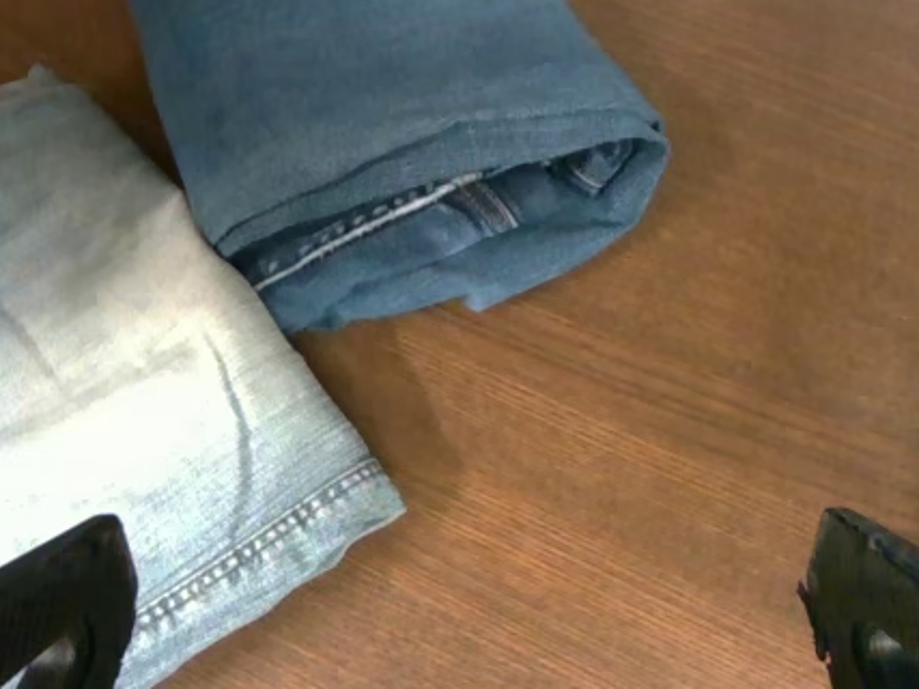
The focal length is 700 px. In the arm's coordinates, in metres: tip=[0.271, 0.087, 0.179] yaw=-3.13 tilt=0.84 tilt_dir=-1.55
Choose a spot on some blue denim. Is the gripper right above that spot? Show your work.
Blue denim: pixel (416, 132)
Where the gripper would land: (481, 572)
Error right in the picture ≈ -0.025 m
Error up in the picture ≈ 0.156 m
Picture right, in the arm's axes = (cos(yaw), sin(yaw)) = (cos(-3.13), sin(-3.13)) = (-1.000, -0.012)
Picture up, in the arm's axes = (-sin(yaw), cos(yaw)) = (0.012, -1.000)
Move = error right × picture right + error up × picture up = -0.025 × (-1.000, -0.012) + 0.156 × (0.012, -1.000) = (0.027, -0.156) m
Target = tip + move = (0.271, 0.087) + (0.027, -0.156) = (0.298, -0.069) m
Distance to move = √(0.027² + (-0.156)²) = 0.158 m
Lined up (within 0.02 m)? 0.158 ≥ 0.02, so no
